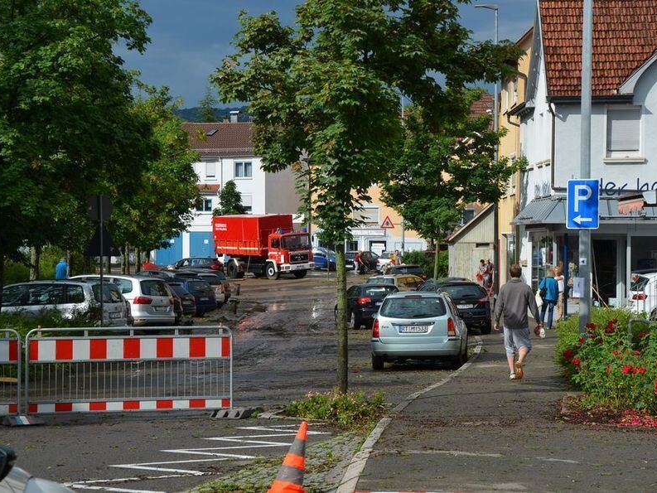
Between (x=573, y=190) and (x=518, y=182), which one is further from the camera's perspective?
(x=518, y=182)

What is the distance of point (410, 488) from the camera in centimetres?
856

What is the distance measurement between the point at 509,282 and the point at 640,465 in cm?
837

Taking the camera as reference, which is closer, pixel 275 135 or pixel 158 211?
pixel 275 135

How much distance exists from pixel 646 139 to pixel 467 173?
11323 millimetres

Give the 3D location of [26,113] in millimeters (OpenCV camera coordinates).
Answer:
(-6070, -2661, 22424)

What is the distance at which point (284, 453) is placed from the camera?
10.8 m

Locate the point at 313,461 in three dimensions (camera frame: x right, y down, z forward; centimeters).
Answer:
(-14, 197, 1026)

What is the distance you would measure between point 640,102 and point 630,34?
246 cm

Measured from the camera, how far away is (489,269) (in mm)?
48096

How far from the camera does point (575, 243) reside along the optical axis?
3616 cm

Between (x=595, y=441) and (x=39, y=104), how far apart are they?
567 inches

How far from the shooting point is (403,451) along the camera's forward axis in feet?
33.9

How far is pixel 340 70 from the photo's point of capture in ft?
44.2

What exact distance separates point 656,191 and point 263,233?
167 feet

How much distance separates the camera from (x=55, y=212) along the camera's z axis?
2394cm

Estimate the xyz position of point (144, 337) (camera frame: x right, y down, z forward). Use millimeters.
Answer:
(-2281, 1130, 13864)

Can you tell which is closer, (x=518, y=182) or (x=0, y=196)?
(x=0, y=196)

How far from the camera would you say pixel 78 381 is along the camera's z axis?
46.1 feet

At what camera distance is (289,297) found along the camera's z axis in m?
54.0

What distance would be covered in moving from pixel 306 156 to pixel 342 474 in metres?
7.04

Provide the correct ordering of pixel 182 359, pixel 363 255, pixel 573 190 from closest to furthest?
pixel 182 359 → pixel 573 190 → pixel 363 255

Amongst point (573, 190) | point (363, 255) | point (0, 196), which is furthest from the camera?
point (363, 255)
